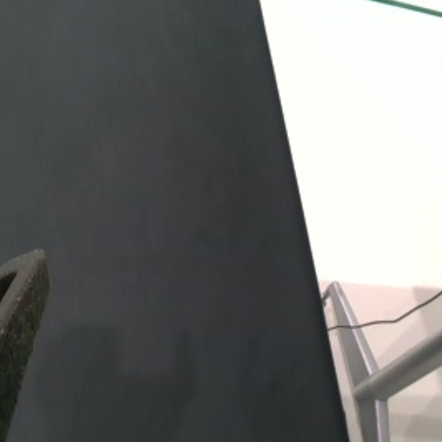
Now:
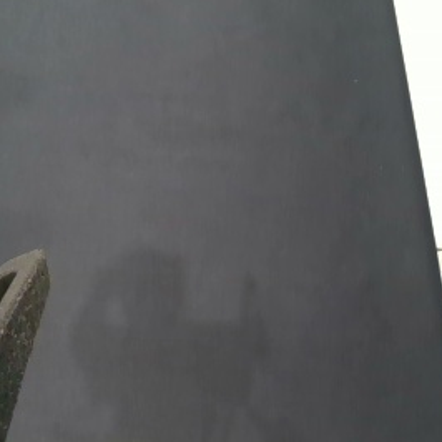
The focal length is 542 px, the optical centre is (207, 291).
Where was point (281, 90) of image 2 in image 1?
[195, 217]
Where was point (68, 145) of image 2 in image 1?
hidden
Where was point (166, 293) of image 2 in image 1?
[101, 406]
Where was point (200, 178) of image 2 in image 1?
[127, 300]
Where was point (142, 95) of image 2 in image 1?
[74, 229]
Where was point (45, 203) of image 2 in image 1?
out of view
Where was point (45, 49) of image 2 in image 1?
out of view
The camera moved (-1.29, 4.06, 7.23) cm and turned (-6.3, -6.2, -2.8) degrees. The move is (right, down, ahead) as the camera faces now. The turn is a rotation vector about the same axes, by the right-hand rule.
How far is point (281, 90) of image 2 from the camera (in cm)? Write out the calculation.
In image 1: (195, 217)
Lens distortion: small
With the camera's turn undone = (195, 217) rotated by (6.3, 6.2, 2.8) degrees = (259, 156)
Disparity in y = 156 − 90 = 66 px
Pixels from centre = 156 − 291 = -135 px
Depth = (focal length × move down − pixels from centre × move ahead) ÷ disparity = (542 × 4.06 − (-135) × 7.23) ÷ 66 = (2200.52 − (-976.05)) ÷ 66 = 3176.57 ÷ 66 = 48.1 cm
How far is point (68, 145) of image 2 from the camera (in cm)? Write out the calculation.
In image 1: hidden, so can't triangulate
Depth by eye ≈ 42.0 cm
